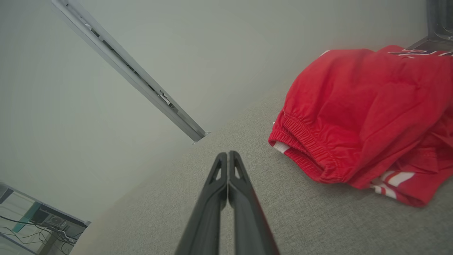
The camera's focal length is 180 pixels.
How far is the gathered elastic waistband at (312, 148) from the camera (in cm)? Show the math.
True size ≈ 3.8 cm
Opposite edges: (298, 165), (320, 140)
Size in the image = sqrt((320 - 298)^2 + (165 - 140)^2) = 33 px
Distance = focal length * true size / size in the image = 180 * 3.8 / 33 = 20.7 cm
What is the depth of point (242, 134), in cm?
36.5
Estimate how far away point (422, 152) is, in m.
0.143
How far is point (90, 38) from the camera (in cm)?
56.7
